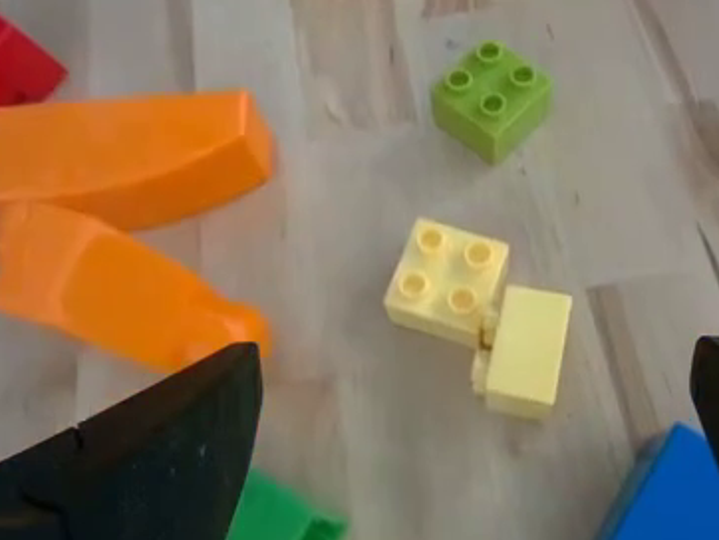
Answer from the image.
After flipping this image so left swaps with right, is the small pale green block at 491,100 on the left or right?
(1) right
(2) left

(2)

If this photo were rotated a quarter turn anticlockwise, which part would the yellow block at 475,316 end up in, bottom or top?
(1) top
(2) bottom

(1)

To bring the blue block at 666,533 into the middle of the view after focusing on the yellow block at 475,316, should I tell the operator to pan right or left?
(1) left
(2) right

(2)

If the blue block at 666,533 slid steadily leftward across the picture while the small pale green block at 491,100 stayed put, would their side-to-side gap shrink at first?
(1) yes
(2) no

(1)

